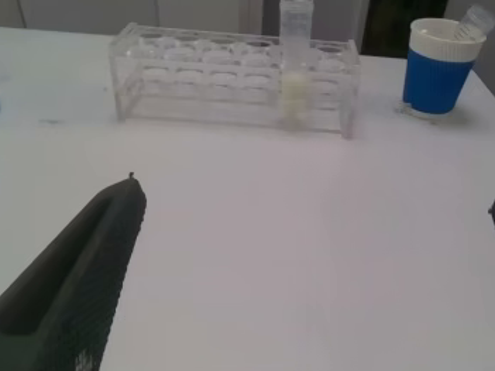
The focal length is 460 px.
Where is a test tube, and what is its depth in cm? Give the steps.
Position in the image: (478, 21)
Edge pixels: (466, 40), (486, 9)
Size in pixels = sqrt((486 - 466)^2 + (40 - 9)^2) = 37 px
True size: about 3.7 cm
Distance = focal length * true size / size in pixels = 460 * 3.7 / 37 = 46.0 cm
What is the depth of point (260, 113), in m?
0.479
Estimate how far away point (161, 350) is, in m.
0.258
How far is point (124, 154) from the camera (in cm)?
41.3
